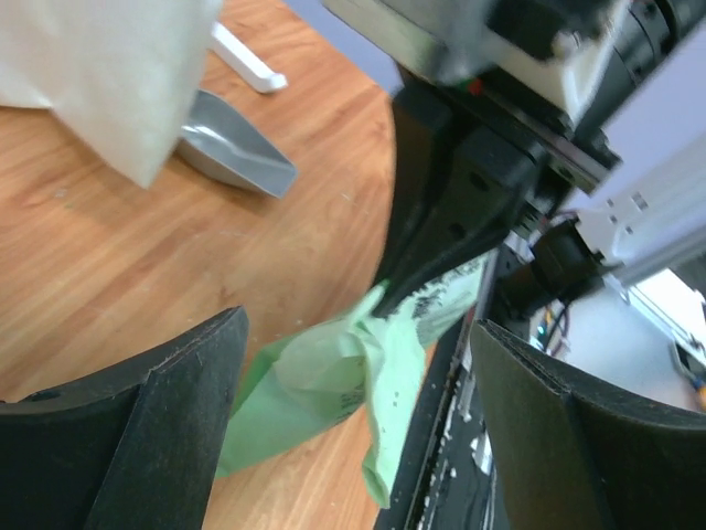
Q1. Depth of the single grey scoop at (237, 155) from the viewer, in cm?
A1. Approx. 45 centimeters.

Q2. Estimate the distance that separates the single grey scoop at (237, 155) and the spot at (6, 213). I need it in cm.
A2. Approx. 21 centimeters.

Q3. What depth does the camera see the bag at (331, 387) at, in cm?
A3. Approx. 19 centimeters.

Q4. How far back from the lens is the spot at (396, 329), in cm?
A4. Approx. 26 centimeters.

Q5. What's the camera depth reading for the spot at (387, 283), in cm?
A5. Approx. 21 centimeters.

